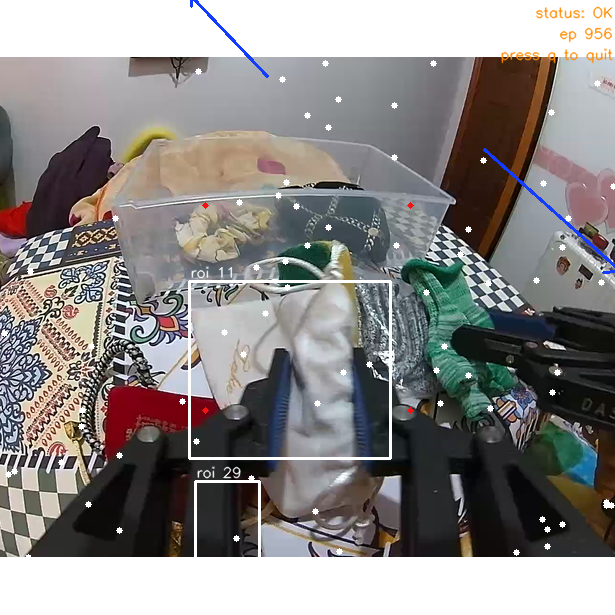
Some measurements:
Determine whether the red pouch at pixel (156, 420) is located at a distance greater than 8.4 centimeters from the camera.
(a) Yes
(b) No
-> (a)
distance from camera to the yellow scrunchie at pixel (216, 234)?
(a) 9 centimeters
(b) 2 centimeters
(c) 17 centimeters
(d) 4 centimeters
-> (c)
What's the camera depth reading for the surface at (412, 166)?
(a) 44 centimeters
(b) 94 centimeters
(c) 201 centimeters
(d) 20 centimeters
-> (c)
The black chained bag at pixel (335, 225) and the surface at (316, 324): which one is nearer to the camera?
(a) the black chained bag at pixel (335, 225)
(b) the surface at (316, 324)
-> (b)
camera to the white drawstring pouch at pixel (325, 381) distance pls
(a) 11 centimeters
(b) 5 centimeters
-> (a)
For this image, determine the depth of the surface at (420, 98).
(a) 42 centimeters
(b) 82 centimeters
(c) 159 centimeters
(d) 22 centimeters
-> (c)
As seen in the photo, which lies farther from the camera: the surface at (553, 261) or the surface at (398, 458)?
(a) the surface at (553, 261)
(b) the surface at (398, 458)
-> (a)
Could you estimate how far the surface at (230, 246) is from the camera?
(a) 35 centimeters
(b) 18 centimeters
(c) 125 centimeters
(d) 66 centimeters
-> (b)
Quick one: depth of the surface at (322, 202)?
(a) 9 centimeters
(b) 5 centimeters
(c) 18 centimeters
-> (c)
